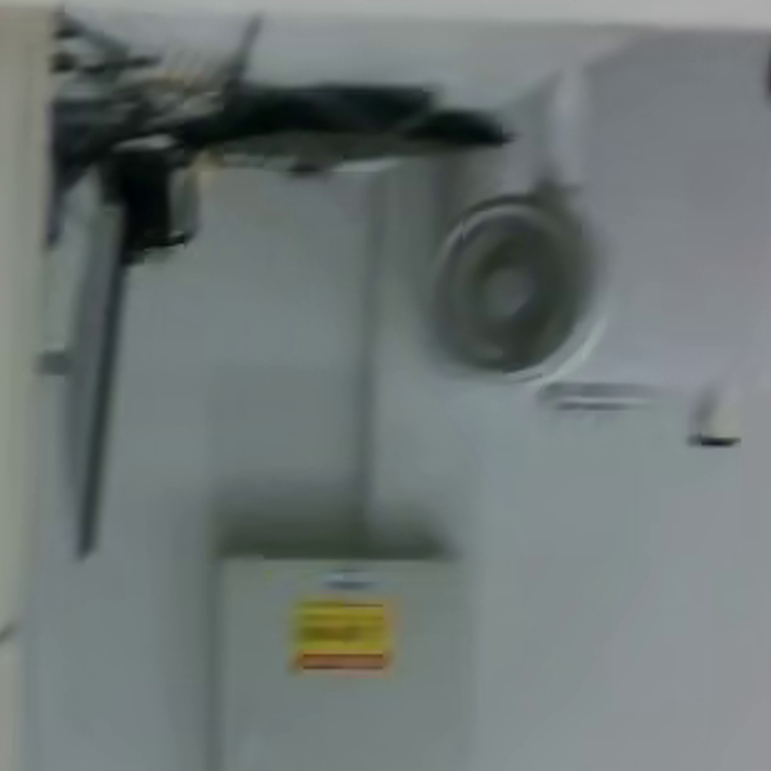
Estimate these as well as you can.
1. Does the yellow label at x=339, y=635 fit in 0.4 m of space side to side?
yes
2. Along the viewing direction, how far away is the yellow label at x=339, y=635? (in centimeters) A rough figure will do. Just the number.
303
